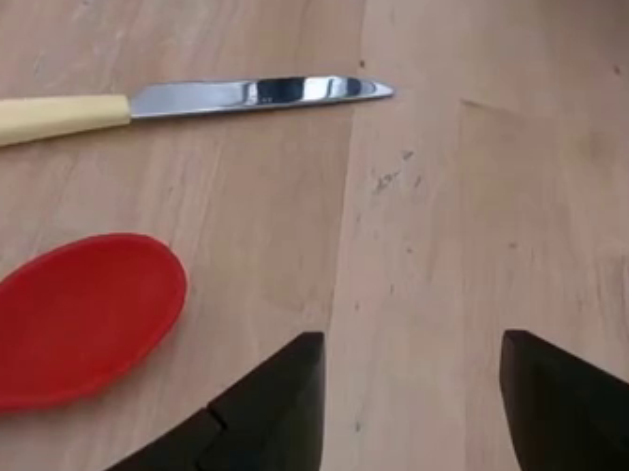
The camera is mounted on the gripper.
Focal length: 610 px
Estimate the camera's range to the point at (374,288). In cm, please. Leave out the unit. 20.8
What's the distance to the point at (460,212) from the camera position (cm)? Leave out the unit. 23.2
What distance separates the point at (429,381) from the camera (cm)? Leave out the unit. 19.3
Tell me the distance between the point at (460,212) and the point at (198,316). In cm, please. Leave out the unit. 10.7
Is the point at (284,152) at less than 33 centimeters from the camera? Yep
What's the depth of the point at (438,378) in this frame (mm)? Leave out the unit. 195
